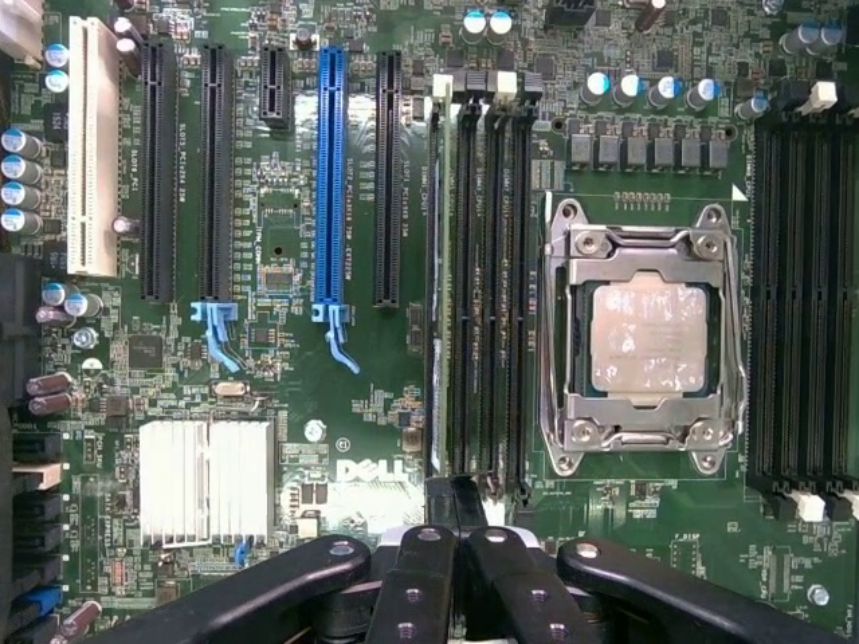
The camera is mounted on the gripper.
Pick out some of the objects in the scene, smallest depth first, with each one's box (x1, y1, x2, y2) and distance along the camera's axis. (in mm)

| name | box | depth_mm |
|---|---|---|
| silver finned heatsink | [140, 421, 274, 547] | 183 |
| green computer motherboard | [15, 0, 859, 637] | 186 |
| silver CPU processor | [538, 195, 746, 476] | 193 |

